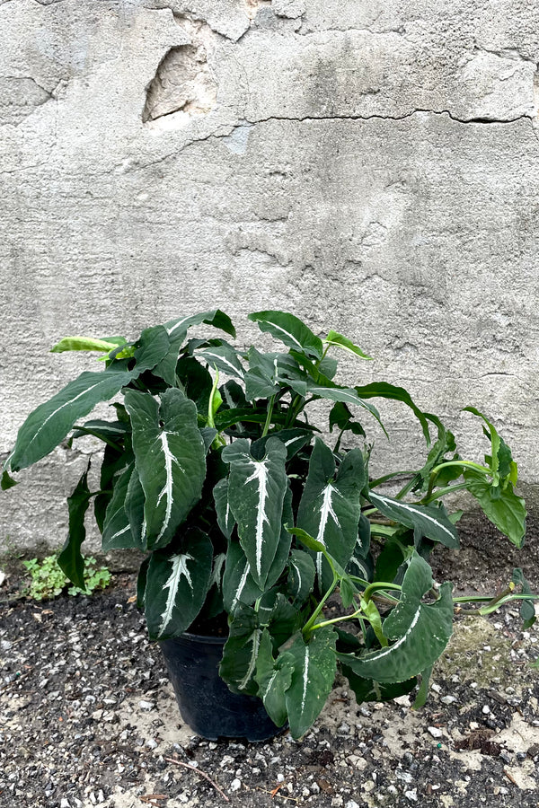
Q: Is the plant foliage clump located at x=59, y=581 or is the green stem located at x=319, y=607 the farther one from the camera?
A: plant foliage clump
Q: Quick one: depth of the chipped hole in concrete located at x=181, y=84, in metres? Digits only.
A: 1.67
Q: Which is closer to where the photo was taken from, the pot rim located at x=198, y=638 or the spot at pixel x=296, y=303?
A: pot rim located at x=198, y=638
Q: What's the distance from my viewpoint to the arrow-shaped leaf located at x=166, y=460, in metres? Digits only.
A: 1.23
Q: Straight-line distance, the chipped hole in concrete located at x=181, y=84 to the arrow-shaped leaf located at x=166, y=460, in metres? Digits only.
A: 0.77
